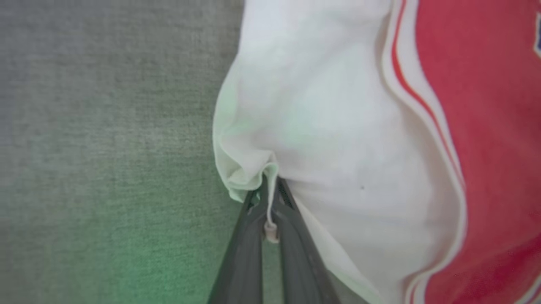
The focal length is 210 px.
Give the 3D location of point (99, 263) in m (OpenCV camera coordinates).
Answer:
(-0.068, 0.047, 0.079)

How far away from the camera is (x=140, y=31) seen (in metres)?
0.071

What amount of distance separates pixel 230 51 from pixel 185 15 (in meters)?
0.019

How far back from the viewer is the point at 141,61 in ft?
0.235

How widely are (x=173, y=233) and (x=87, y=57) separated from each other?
0.071 m

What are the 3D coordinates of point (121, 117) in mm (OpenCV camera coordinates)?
(-53, -10, 73)

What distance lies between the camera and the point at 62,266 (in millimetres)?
77

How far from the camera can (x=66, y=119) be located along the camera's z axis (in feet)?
0.232

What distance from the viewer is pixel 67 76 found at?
69mm

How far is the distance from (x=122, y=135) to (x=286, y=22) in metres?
0.075

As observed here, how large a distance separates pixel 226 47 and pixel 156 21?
2.5 cm

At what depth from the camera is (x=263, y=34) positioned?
0.080 metres

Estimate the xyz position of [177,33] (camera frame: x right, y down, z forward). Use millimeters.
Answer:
(-33, -40, 72)

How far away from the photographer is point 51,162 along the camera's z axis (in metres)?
0.072

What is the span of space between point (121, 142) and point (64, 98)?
0.024 m

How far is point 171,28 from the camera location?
0.236ft

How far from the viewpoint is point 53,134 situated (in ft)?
0.232
